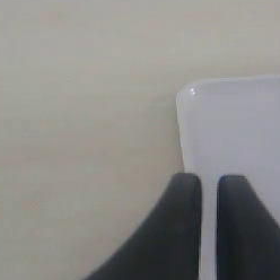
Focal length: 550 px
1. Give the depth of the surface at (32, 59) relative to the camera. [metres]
roughly 0.536 m
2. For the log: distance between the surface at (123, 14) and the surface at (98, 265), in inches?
roughly 13.2 in
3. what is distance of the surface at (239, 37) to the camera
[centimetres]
roughly 54.7 cm
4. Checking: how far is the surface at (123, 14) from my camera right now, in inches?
roughly 23.7 in
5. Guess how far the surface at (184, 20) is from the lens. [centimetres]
roughly 58.3 cm
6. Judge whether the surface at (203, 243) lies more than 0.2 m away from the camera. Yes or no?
no
